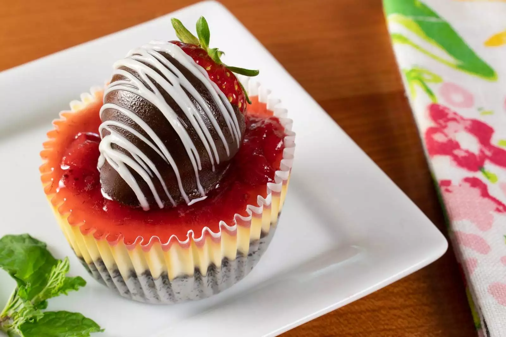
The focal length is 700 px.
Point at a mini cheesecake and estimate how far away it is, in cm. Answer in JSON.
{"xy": [168, 174], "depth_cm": 18.0}
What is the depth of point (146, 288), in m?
0.199
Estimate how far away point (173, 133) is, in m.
0.176
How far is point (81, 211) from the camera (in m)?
0.188
